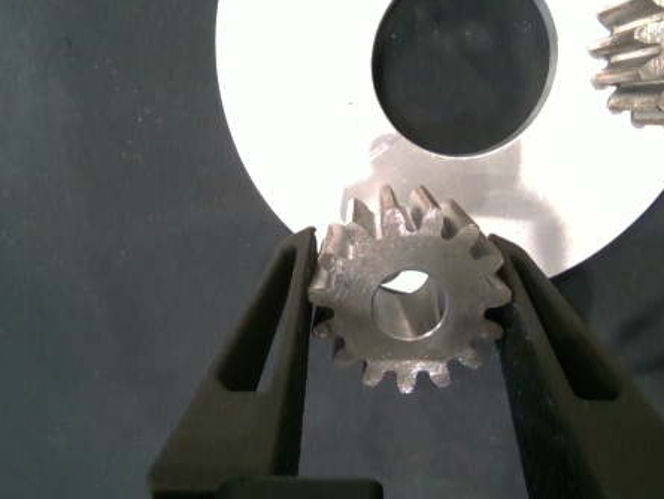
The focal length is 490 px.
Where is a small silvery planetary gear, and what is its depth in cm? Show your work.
Position in the image: (403, 327)
Endpoints: (331, 224), (481, 357)
Size in the image = sqrt((481 - 331)^2 + (357 - 224)^2) = 200 px
Physical size ≈ 4.3 cm
Depth = focal length * physical size / size in the image = 490 * 4.3 / 200 = 10.5 cm
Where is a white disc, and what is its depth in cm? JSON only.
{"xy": [555, 190], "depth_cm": 14.7}
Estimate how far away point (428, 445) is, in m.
0.184
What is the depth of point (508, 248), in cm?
11.4
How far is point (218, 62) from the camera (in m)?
0.138
